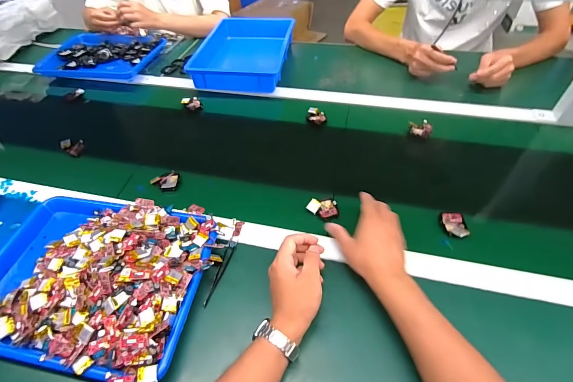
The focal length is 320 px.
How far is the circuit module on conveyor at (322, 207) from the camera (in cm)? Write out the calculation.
Edges: (305, 208), (338, 210)
Physical size ≈ 5.8 cm
Size in pixels = √((338 - 305)² + (210 - 208)²) = 33 px
Depth = focal length × physical size / size in pixels = 320 × 5.8 / 33 = 56.2 cm
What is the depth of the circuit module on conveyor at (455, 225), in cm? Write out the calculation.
Edges: (441, 213), (469, 235)
Physical size ≈ 5.9 cm
Size in pixels = √((469 - 441)² + (235 - 213)²) = 36 px
Depth = focal length × physical size / size in pixels = 320 × 5.9 / 36 = 52.4 cm
